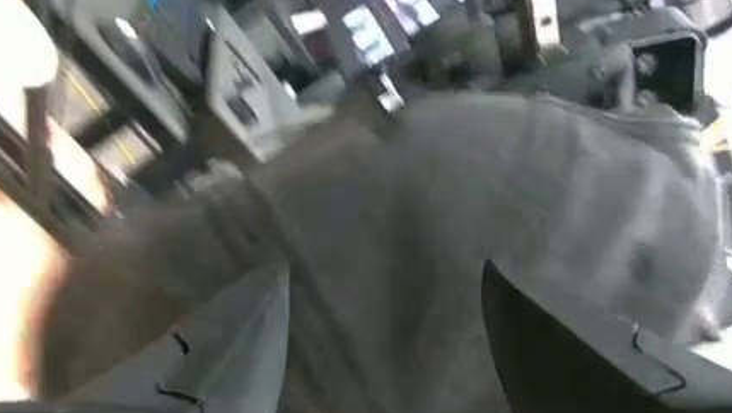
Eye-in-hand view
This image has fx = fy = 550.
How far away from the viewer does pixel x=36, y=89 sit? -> It's roughly 536mm from the lens.
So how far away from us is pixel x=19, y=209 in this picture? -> Approximately 586mm.
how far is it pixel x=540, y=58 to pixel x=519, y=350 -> roughly 172mm
